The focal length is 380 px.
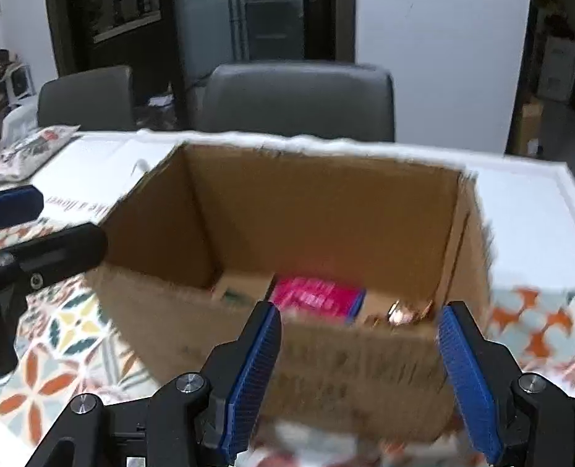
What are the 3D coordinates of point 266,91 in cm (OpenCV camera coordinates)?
(-4.5, -26.0, 67.0)

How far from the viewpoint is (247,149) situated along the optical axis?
29.1 centimetres

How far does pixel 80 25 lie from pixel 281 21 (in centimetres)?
118.6

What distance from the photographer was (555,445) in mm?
48

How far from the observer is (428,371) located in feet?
0.525

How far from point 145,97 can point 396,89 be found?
5.938 ft

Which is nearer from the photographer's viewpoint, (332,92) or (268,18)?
(332,92)

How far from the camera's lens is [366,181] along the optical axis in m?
0.271

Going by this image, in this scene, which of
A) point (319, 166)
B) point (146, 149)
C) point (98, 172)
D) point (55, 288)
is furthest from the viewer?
point (146, 149)

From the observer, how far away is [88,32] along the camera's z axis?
1.684 meters

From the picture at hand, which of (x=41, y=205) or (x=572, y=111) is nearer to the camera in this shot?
(x=41, y=205)

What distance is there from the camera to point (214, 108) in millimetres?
706

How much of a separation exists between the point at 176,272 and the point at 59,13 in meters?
1.932

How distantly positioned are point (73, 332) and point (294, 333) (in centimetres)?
30.5

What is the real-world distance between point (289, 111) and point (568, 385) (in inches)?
23.57

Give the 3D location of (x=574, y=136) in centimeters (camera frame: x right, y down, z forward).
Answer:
(201.5, -67.8, 208.6)

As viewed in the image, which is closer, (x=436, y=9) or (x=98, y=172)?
(x=98, y=172)

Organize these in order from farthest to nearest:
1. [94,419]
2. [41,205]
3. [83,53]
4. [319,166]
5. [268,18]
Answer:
[83,53], [268,18], [319,166], [41,205], [94,419]

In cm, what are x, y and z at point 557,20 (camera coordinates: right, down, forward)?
(233.1, -191.5, 235.7)

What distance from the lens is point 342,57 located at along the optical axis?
1.235m

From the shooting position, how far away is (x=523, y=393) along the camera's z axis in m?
0.065

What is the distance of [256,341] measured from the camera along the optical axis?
0.329 feet

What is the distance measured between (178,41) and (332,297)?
1556 millimetres
